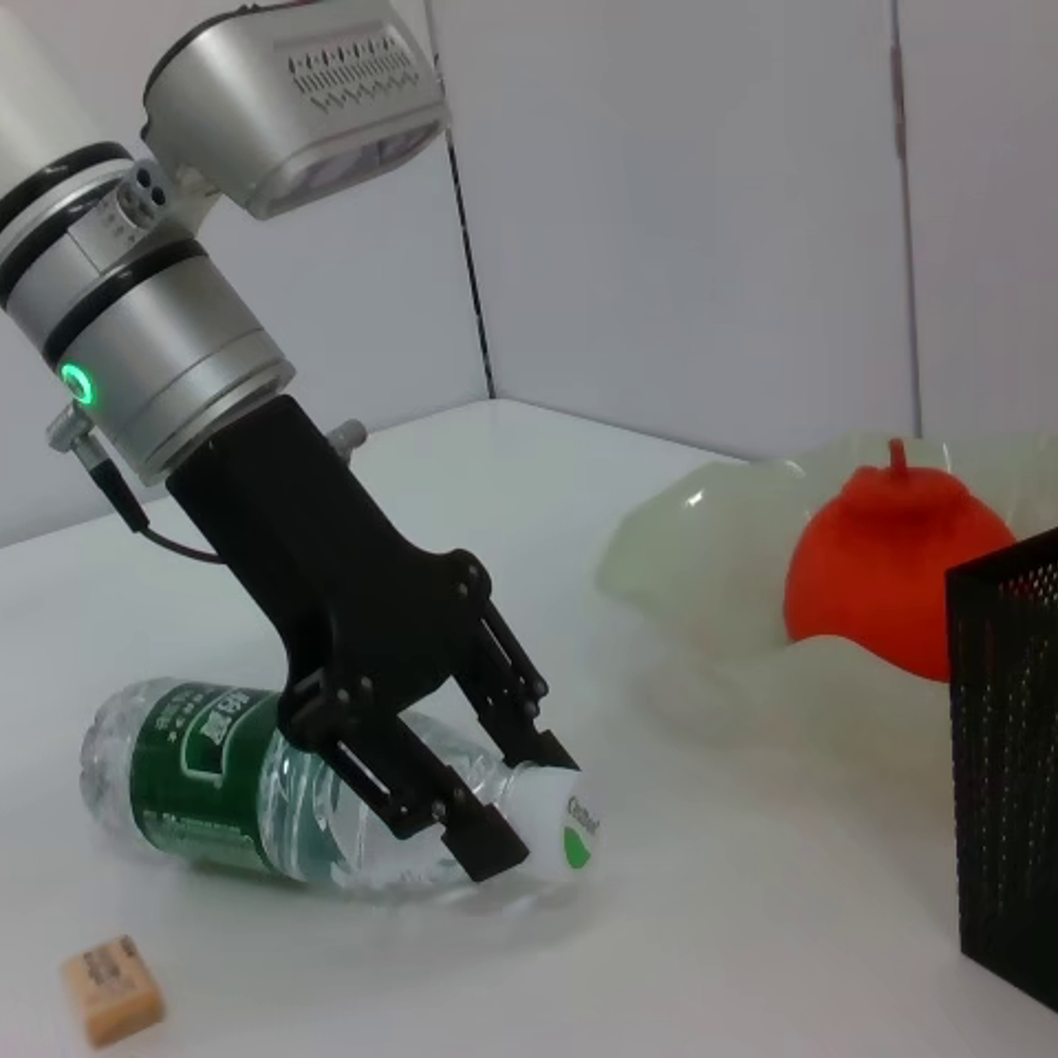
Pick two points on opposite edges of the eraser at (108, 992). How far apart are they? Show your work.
True span ≈ 2.4 cm
Edge pixels: (74, 1010), (150, 972)
Span in the image = √((150 - 74)² + (1010 - 972)²) = 85 px
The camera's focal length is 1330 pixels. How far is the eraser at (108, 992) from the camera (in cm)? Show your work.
Distance = focal length · true span / span in the image = 1330 · 2.4 / 85 = 37.6 cm
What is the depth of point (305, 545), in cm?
35.5
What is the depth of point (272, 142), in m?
0.327
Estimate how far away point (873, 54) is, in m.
0.593
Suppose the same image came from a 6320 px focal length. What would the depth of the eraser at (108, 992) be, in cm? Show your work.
Distance = focal length · true span / span in the image = 6320 · 2.4 / 85 = 178.4 cm
